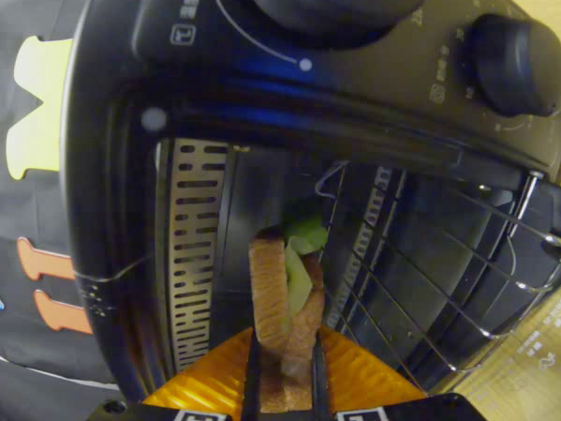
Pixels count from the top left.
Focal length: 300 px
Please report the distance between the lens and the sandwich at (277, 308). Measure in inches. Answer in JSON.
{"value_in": 4.7}

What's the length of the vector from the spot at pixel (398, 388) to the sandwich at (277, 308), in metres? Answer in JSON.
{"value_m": 0.063}

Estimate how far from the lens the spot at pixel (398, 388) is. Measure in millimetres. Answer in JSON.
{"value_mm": 75}

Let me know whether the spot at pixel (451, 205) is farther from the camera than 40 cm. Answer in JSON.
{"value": false}

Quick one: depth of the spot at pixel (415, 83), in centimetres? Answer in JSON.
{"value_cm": 6.8}

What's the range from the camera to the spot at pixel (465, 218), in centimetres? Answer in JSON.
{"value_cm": 14.0}

